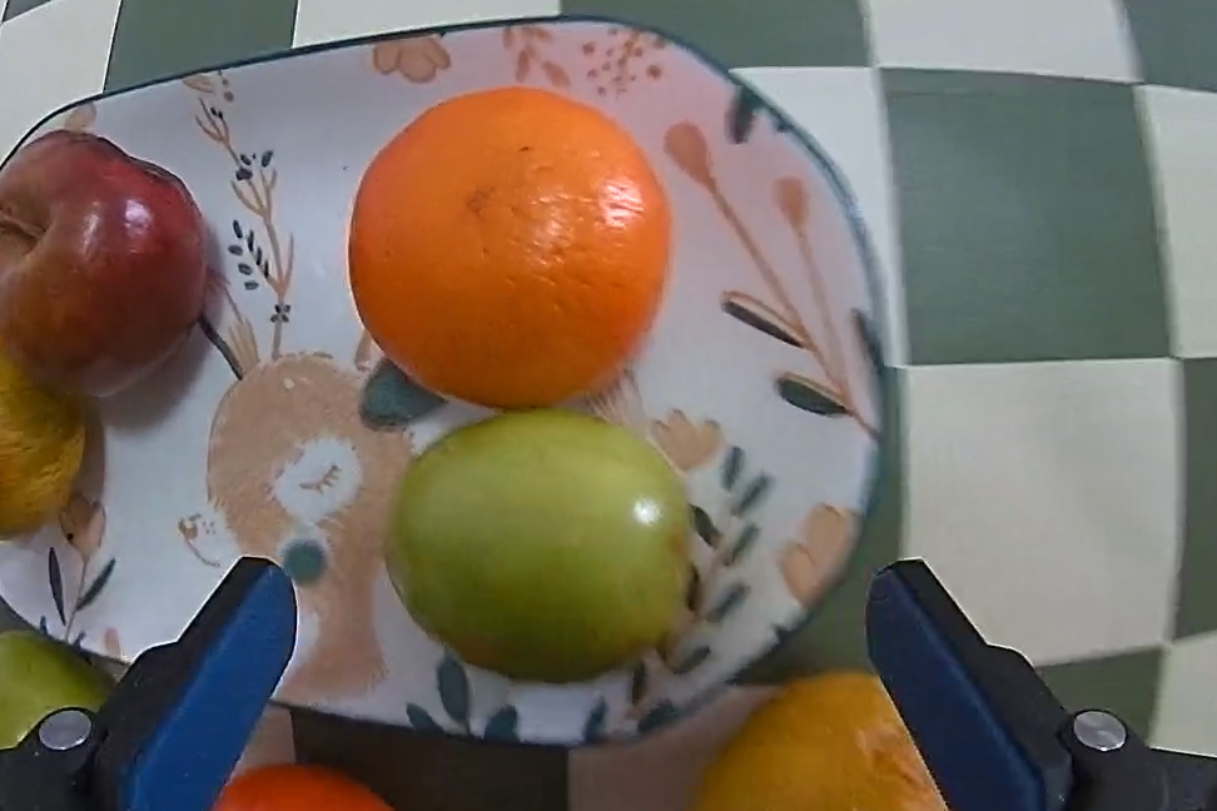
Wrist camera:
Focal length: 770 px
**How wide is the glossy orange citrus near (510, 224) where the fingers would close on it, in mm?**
59 millimetres.

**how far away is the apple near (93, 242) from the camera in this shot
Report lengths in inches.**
5.5 inches.

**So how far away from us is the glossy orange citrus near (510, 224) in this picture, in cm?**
12.7 centimetres.

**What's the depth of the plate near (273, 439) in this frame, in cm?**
18.6 centimetres.

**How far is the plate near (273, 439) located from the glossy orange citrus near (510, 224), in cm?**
9.9 centimetres.

